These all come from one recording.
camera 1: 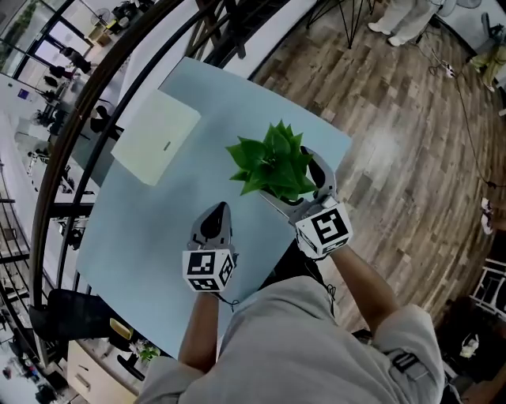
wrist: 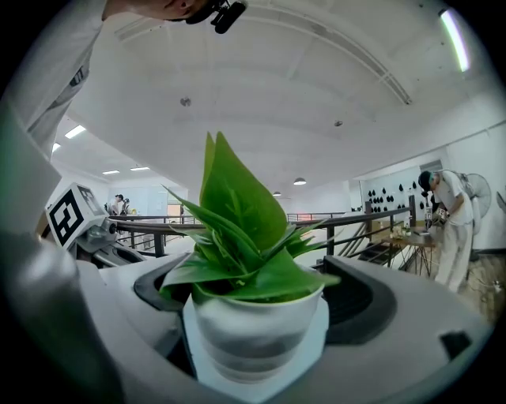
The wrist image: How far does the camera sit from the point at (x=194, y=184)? 5.21 meters.
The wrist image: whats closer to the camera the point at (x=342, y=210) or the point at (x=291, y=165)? The point at (x=342, y=210).
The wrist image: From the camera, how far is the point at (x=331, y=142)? 3.72 meters.
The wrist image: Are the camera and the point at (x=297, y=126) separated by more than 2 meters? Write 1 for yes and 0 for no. 1
